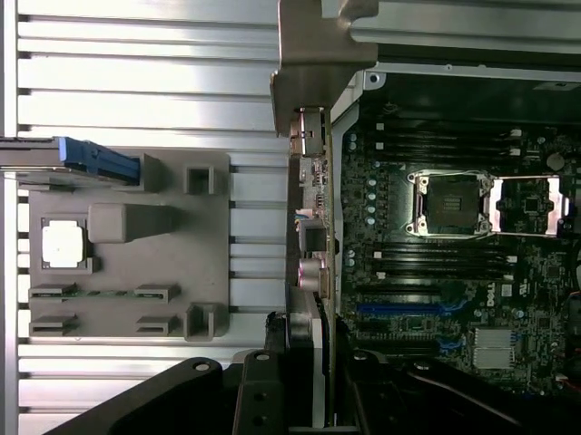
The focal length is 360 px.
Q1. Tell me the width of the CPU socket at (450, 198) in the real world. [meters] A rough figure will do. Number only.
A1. 0.08

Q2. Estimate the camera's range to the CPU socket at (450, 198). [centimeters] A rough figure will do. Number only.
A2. 39

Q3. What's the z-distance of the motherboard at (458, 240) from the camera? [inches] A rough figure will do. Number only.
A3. 15

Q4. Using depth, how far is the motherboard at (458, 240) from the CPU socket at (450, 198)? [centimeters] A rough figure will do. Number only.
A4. 5

